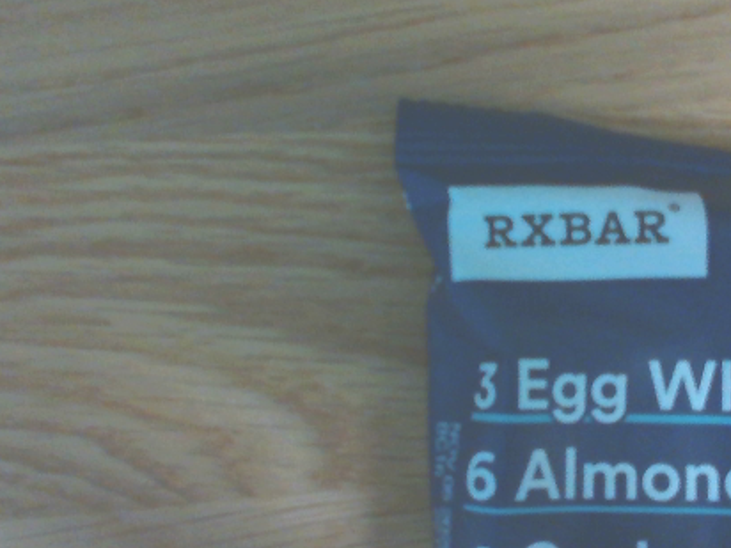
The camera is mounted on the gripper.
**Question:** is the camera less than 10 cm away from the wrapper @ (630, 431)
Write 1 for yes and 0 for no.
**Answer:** 0

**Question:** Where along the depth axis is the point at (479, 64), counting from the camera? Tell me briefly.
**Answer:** Approximately 15 cm.

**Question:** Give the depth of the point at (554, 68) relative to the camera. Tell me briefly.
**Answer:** It's roughly 15 cm from the lens.

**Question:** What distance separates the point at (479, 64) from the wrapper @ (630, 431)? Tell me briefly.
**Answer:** Just about 5 cm.

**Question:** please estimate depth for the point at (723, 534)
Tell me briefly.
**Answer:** The camera is 14 cm from the point at (723, 534).

